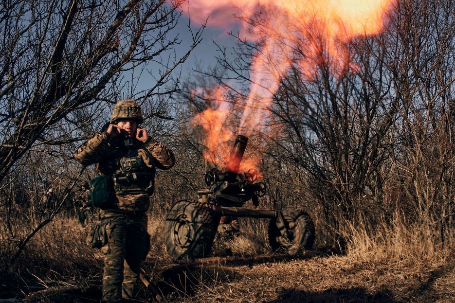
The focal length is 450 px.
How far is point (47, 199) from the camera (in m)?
6.695
